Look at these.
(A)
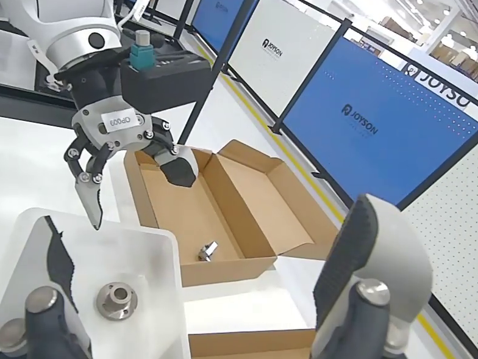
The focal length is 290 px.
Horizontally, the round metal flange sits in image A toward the left.
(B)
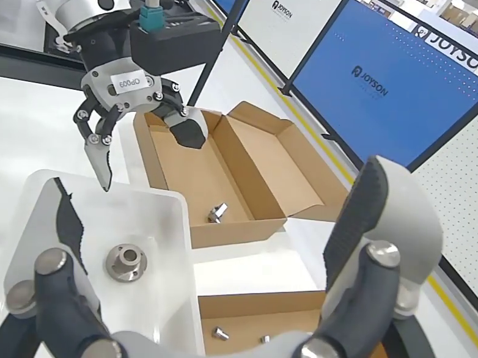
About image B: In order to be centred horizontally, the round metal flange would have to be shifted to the right.
